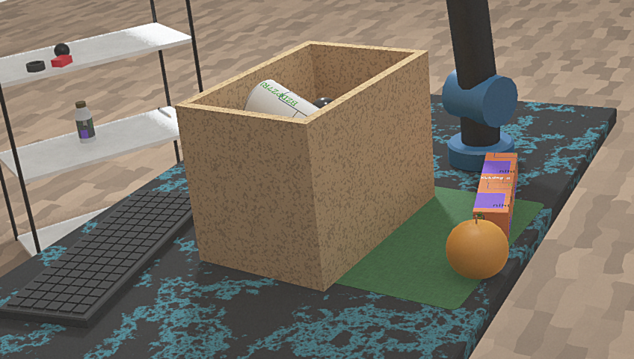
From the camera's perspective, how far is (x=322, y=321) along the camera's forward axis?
107.3cm

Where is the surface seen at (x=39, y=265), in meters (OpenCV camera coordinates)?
(-0.384, 0.118, 1.273)

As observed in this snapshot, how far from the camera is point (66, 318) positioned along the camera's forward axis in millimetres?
1110

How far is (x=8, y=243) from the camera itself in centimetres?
279.2

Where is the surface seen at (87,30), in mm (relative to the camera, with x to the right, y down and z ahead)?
(-1315, -856, 5286)

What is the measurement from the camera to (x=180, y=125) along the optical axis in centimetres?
116.0

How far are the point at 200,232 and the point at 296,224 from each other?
0.166 meters

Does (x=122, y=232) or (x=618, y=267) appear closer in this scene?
(x=122, y=232)

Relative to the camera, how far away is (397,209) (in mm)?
1262

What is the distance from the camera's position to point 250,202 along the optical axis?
1.143 metres

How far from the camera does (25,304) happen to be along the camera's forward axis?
114.2 cm

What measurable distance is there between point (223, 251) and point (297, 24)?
385.5 centimetres

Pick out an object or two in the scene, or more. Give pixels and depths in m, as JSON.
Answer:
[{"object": "keyboard", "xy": [103, 262], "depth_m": 1.226}]

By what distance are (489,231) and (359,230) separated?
0.571 feet

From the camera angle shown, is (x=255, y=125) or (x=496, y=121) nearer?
(x=255, y=125)

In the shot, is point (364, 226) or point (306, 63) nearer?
point (364, 226)

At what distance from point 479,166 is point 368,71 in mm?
238

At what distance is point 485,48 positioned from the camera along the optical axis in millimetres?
1354
